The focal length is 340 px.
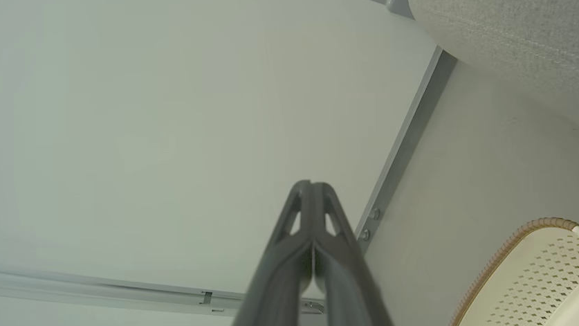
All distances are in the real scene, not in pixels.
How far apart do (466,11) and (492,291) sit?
14.56 inches

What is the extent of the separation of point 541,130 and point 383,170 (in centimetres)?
42.6

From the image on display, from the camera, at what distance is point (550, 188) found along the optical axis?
531mm

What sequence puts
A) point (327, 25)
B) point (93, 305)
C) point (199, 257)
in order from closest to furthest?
point (327, 25), point (93, 305), point (199, 257)

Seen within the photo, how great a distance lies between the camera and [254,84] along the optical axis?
814 mm

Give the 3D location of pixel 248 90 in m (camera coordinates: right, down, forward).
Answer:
(-0.098, -0.175, 0.819)

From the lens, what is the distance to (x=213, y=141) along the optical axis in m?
0.872

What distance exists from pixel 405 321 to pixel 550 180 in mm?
493

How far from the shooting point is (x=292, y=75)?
0.809m

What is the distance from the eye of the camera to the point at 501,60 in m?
0.283

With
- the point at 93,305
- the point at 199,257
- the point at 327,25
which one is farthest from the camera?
the point at 199,257

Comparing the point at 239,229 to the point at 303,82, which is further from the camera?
the point at 239,229

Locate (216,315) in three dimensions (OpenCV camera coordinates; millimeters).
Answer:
(-211, 444, 987)

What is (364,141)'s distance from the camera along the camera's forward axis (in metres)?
0.905

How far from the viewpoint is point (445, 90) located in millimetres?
859

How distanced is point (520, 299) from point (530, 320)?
48mm

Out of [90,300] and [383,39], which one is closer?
[383,39]

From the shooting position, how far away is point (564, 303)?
17.71 inches

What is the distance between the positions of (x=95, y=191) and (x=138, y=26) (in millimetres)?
450

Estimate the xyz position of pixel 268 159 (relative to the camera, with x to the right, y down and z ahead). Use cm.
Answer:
(-5.7, -0.9, 90.9)

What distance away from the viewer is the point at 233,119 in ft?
2.788

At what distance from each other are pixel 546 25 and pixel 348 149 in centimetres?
70.1
